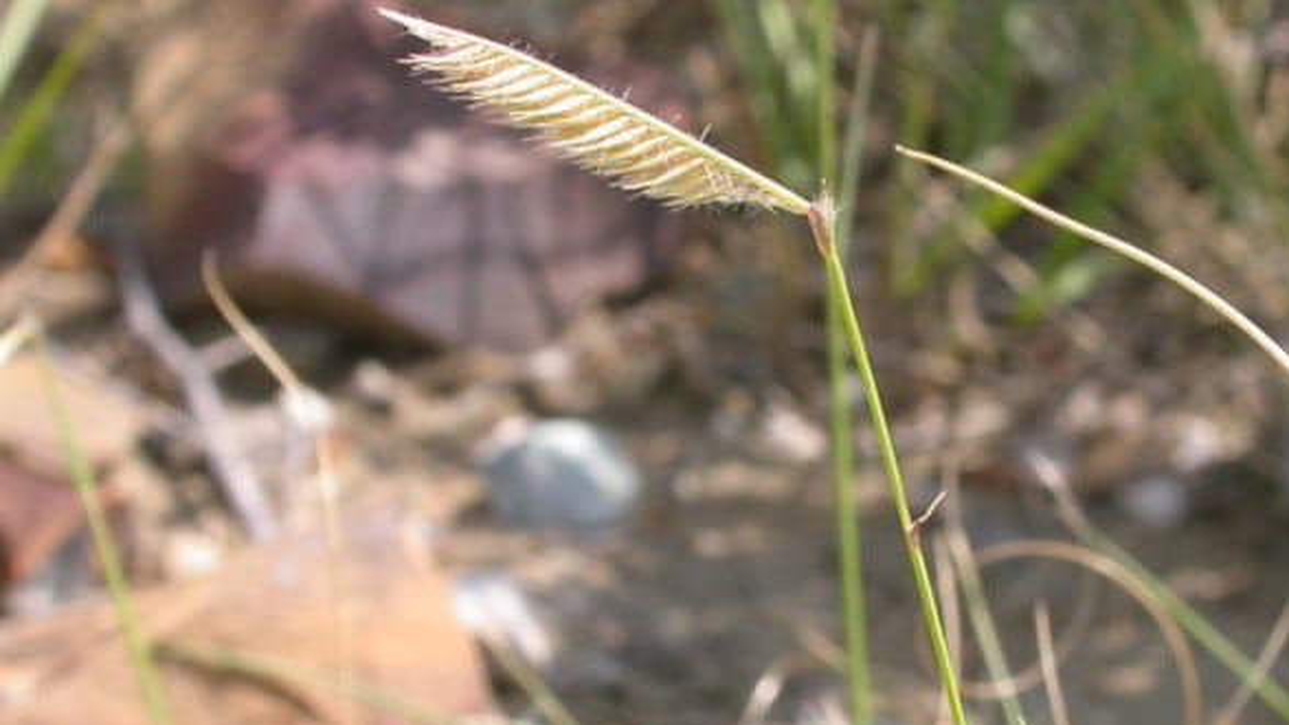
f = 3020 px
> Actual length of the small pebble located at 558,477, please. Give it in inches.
0.9 inches.
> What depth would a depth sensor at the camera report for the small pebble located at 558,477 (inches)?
18.0 inches.
